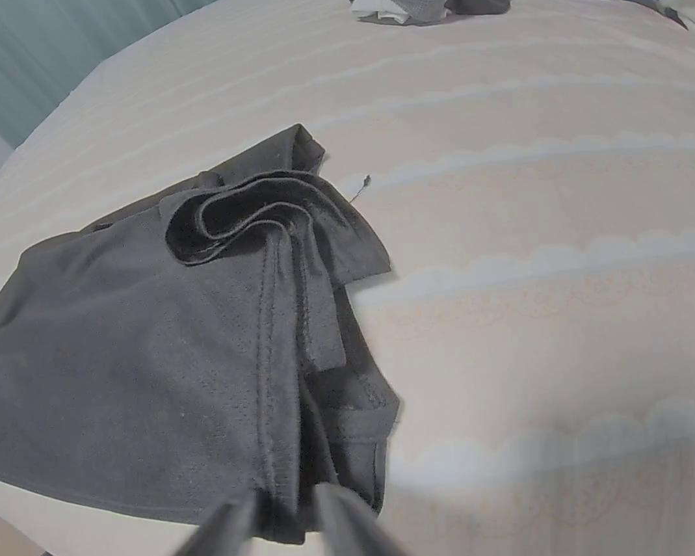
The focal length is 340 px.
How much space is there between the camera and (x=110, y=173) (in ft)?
1.003

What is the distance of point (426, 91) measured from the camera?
239 mm

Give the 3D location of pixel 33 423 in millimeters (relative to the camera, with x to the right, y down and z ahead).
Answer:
(-203, 93, 147)

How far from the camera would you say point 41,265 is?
0.685 ft

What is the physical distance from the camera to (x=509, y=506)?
0.306ft

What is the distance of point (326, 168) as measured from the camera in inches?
8.30

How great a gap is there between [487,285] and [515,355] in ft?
0.106

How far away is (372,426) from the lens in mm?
129

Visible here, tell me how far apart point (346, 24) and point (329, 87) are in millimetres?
180

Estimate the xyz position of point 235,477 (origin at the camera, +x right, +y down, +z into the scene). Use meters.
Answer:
(-0.044, 0.083, 0.120)

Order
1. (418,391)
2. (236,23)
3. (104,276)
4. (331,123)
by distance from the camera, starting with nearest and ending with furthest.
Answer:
1. (418,391)
2. (104,276)
3. (331,123)
4. (236,23)

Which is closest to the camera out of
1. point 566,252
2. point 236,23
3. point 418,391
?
point 418,391

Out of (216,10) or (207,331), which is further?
(216,10)

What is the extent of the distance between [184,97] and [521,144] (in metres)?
0.383

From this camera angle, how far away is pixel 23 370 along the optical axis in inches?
6.70

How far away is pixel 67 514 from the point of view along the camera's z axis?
0.112 metres

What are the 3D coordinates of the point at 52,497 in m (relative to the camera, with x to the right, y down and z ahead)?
(-0.165, 0.125, 0.120)

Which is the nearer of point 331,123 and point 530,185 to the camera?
point 530,185

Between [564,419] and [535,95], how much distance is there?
0.692ft

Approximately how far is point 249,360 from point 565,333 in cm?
13.3

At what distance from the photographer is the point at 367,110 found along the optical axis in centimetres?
23.9

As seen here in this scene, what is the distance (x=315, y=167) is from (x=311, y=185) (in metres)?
0.021

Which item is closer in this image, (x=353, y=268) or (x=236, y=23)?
(x=353, y=268)
